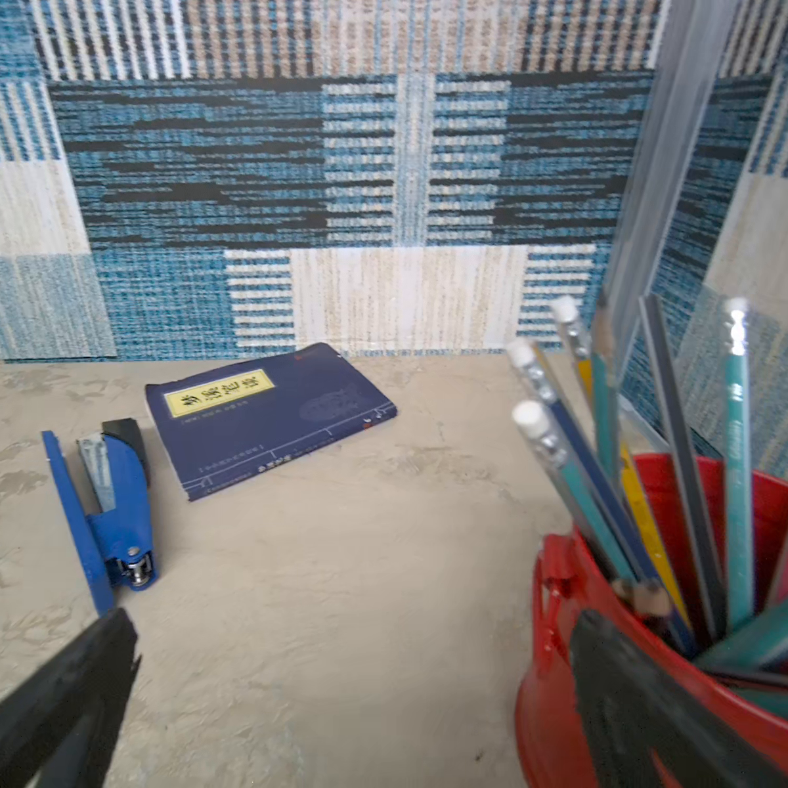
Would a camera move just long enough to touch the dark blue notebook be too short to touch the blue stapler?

no

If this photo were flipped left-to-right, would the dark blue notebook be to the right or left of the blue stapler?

left

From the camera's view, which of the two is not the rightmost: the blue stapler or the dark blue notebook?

the blue stapler

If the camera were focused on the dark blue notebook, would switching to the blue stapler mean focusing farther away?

no

